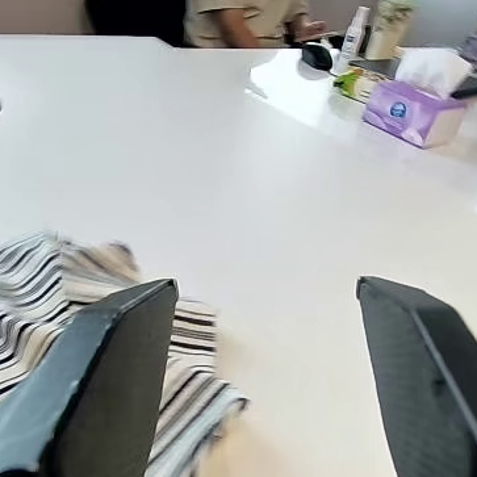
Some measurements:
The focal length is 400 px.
Question: Hey, quick question: would the tissue box at column 425, row 121 be narrow enough for the gripper if the fingers open to 190 millimetres? Answer yes or no.
Answer: yes

Question: which direction does the tissue box at column 425, row 121 have to move sideways to be centered in the pic?
Answer: left

